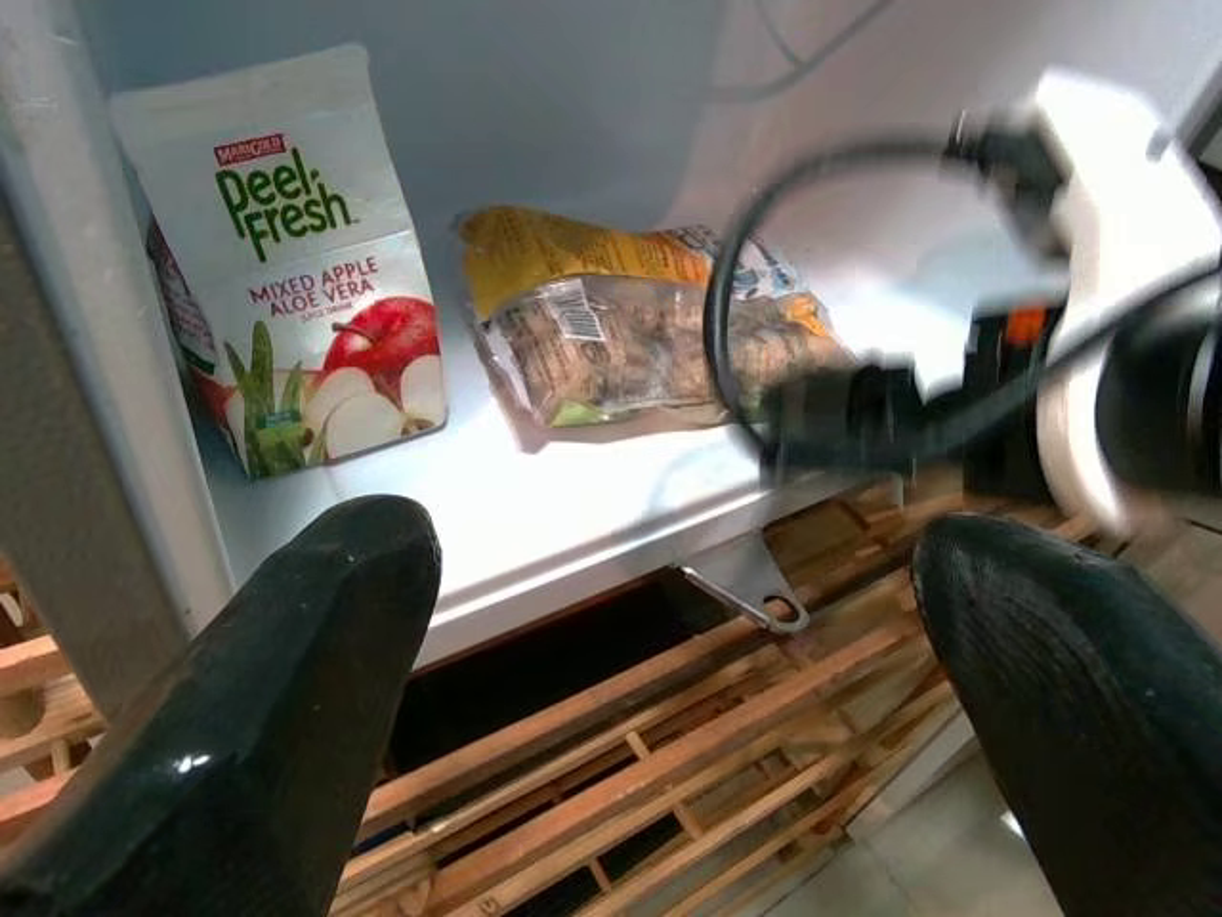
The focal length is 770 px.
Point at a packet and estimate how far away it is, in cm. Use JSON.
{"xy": [281, 237], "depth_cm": 21.2}
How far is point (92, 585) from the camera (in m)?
0.151
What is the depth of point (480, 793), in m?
0.242
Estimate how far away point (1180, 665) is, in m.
0.061
